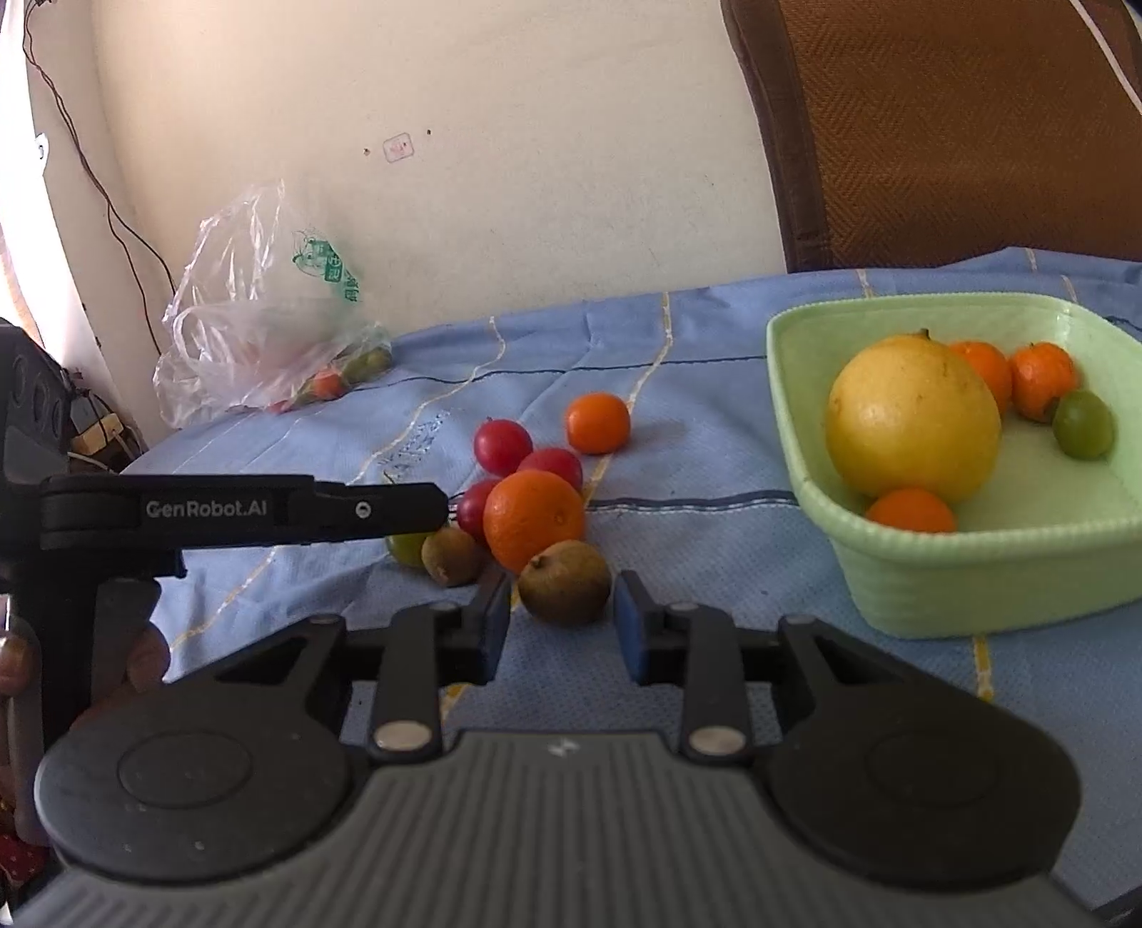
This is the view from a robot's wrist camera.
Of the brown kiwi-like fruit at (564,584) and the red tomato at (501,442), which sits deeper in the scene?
red tomato
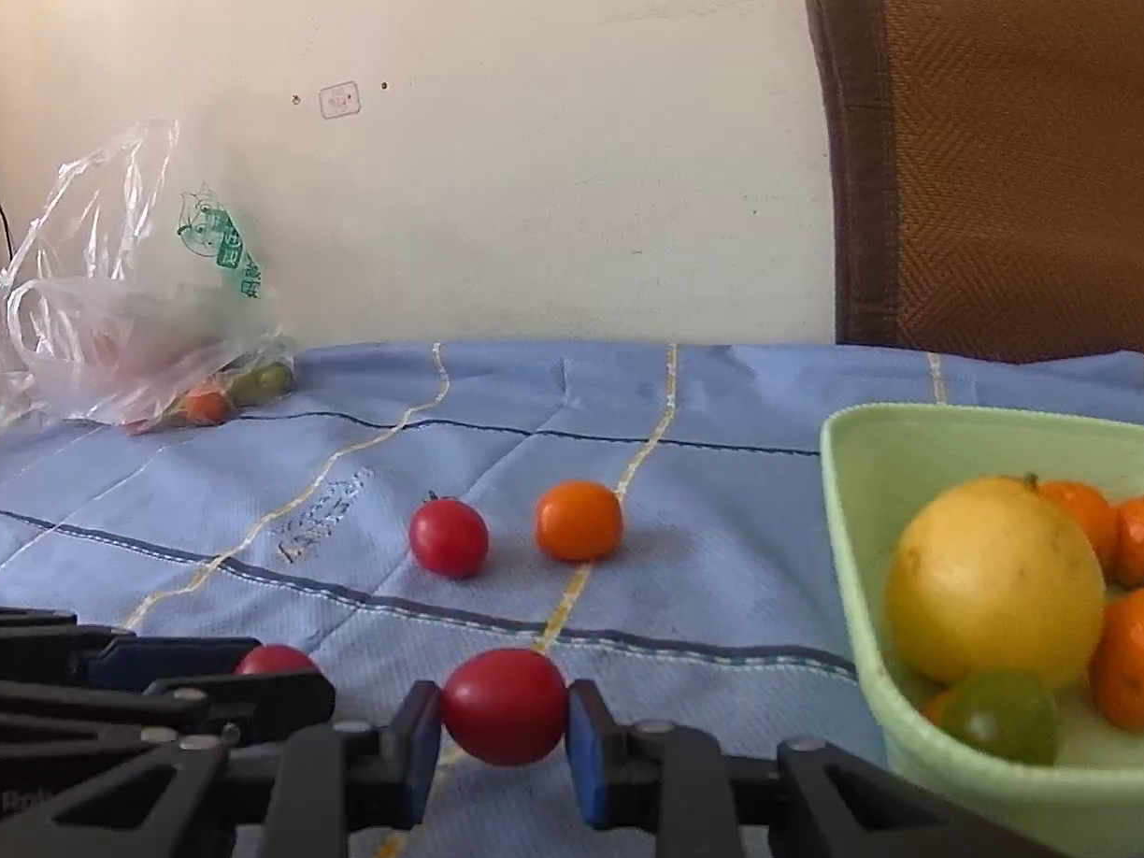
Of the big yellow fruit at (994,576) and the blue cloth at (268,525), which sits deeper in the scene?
blue cloth
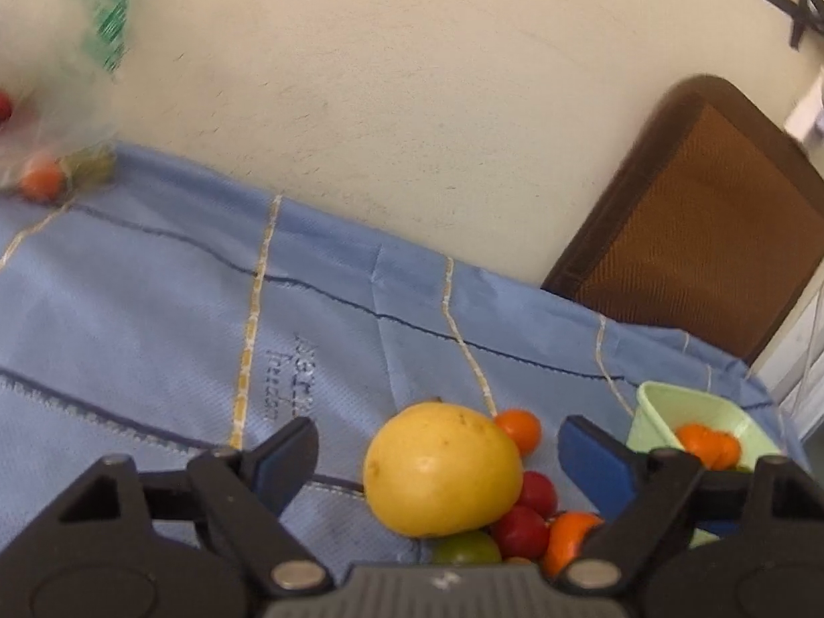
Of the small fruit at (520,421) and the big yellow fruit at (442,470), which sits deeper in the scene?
small fruit
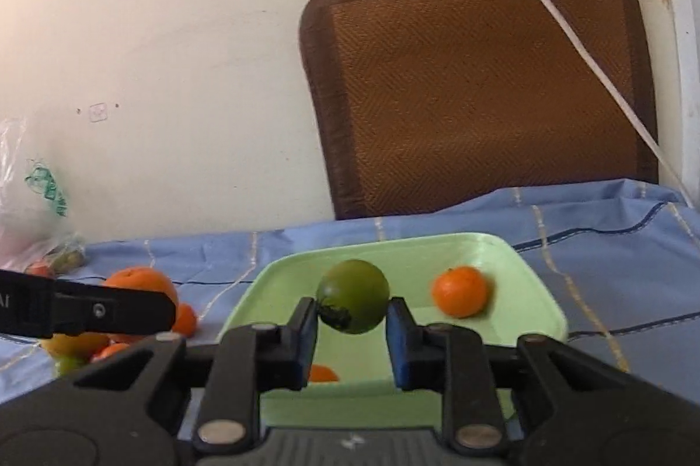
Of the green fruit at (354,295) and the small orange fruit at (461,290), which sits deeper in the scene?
small orange fruit
